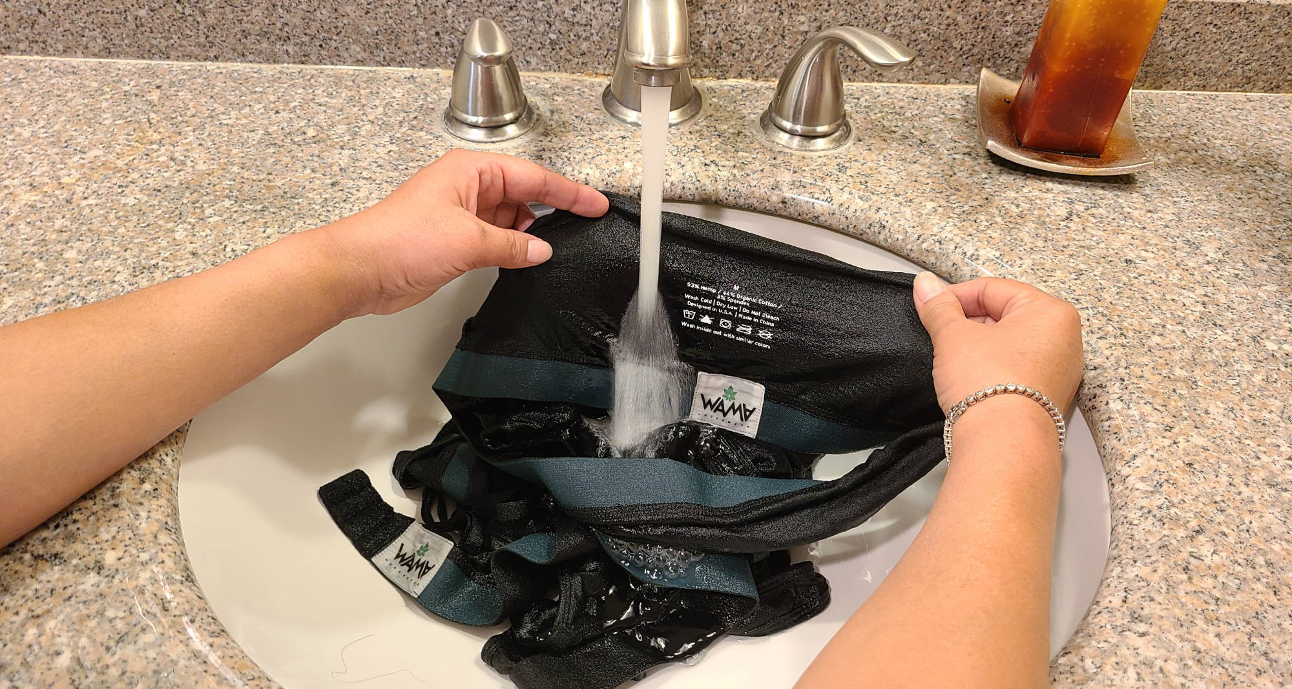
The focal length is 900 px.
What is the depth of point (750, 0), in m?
0.596
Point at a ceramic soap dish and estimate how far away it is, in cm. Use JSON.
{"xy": [1048, 160], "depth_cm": 56.3}
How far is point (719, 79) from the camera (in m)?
0.646
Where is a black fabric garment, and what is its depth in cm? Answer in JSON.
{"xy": [800, 372], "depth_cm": 51.9}
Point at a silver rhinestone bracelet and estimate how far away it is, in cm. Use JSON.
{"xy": [1002, 390], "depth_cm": 41.0}
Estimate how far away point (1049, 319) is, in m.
0.434
